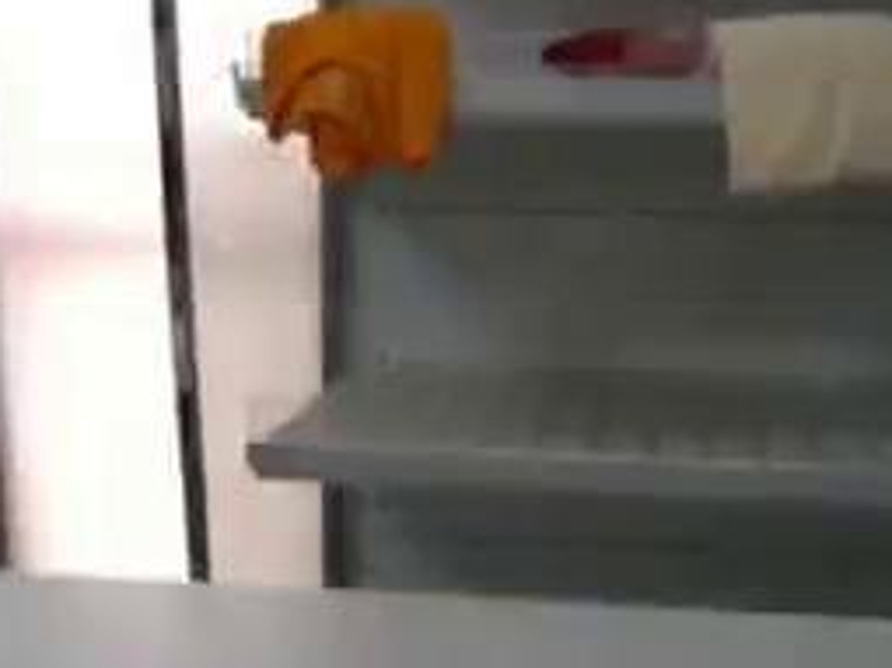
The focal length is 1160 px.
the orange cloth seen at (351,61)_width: 7.0 in
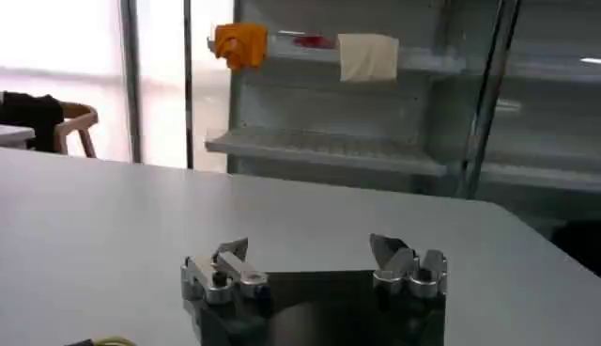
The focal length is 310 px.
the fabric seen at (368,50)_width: 7.5 in
